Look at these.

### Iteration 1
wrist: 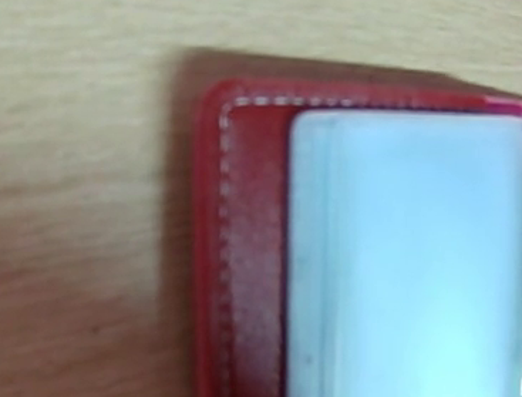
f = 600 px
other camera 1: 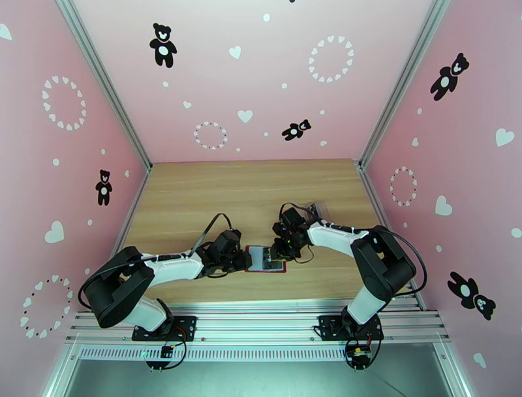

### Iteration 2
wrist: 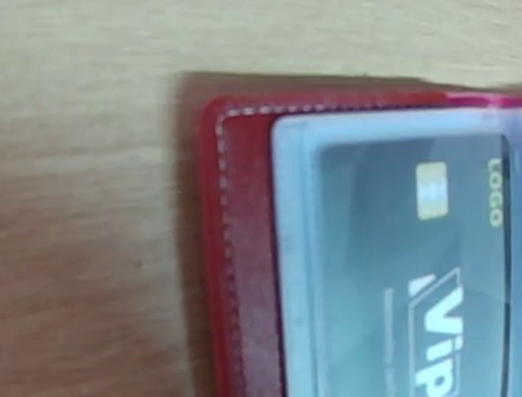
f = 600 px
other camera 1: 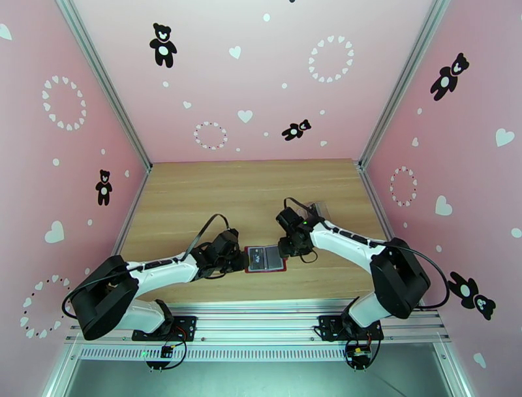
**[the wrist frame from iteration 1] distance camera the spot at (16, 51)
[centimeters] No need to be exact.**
7

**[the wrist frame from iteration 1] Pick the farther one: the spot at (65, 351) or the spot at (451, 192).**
spot at (451, 192)

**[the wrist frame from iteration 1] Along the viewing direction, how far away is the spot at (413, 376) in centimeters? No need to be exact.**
10

